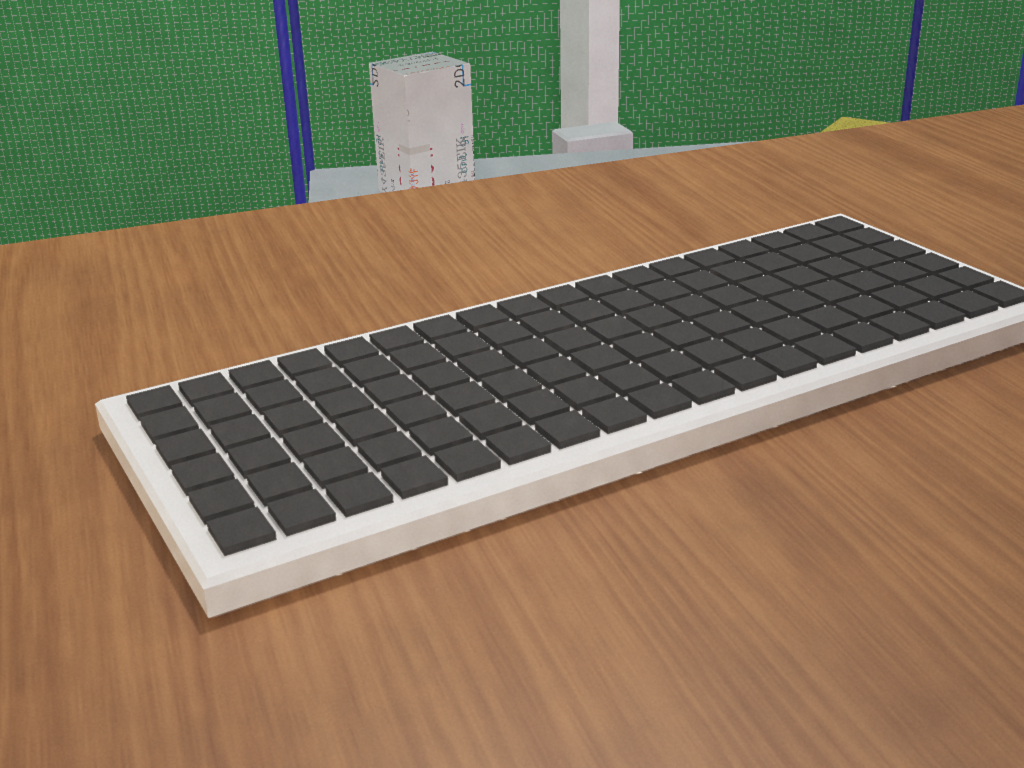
**Question:** Give me the range from the camera to the spot at pixel (749, 284). Round it. Say it as you would aloud.
**Answer:** Twenty inches

**Question:** When you look at this picture and think about how far things are from the camera, which would you say is nearer, the keyboard at (534, 399) or the spot at pixel (896, 567)?
**Answer:** The spot at pixel (896, 567)

**Question:** Between the spot at pixel (954, 50) and the spot at pixel (628, 294), what's closest to the camera?
**Answer:** The spot at pixel (628, 294)

**Question:** From where this photo was taken, how far away is the spot at pixel (637, 406)? Round it. Say it as you would aloud.
**Answer:** Seventeen inches

**Question:** Depth to the spot at pixel (539, 293), please. Round it. Say it as you would aloud.
**Answer:** Twenty inches

**Question:** Depth reading at the spot at pixel (473, 276)? Round it. Say it as you would aloud.
**Answer:** Twenty-three inches

